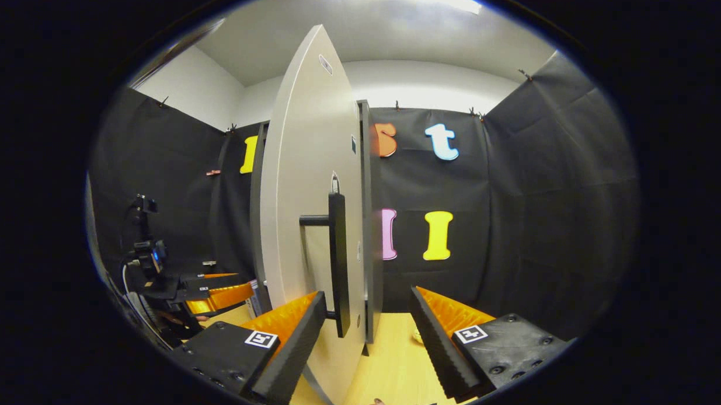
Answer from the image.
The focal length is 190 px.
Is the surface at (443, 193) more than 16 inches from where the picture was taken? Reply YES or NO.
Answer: YES.
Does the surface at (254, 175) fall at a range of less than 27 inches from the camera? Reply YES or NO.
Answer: YES.
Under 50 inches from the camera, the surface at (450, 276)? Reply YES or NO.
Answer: YES.
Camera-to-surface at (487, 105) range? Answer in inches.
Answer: 43 inches.
